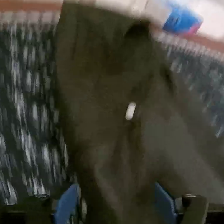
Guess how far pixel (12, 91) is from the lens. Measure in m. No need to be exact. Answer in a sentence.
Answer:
Pixel (12, 91) sits 0.24 meters from the camera.
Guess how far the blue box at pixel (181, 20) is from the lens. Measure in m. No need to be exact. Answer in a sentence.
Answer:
The blue box at pixel (181, 20) sits 0.49 meters from the camera.
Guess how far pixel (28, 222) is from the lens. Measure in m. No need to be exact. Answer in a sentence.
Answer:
Pixel (28, 222) sits 0.07 meters from the camera.
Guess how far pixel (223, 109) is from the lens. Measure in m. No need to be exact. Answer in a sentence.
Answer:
Pixel (223, 109) sits 0.38 meters from the camera.
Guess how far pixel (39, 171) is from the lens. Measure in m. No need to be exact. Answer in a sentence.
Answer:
Pixel (39, 171) sits 0.20 meters from the camera.
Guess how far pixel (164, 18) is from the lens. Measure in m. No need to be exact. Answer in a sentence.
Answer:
Pixel (164, 18) sits 0.49 meters from the camera.
